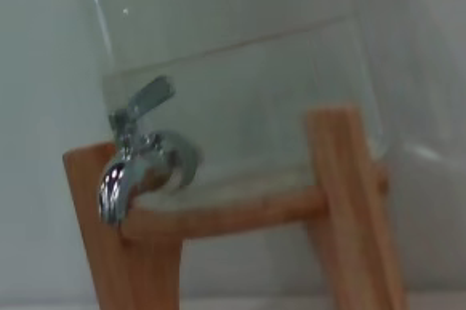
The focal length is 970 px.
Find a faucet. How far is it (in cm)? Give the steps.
Position in the image: (143, 155)
Edge pixels: (115, 111), (159, 189)
Size in the image = sqrt((159 - 115)^2 + (189 - 111)^2) = 90 px
Physical size ≈ 4.6 cm
Distance = focal length * physical size / size in the image = 970 * 4.6 / 90 = 49.6 cm
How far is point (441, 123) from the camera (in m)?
0.595
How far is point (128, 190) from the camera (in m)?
0.473
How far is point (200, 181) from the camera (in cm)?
50.2
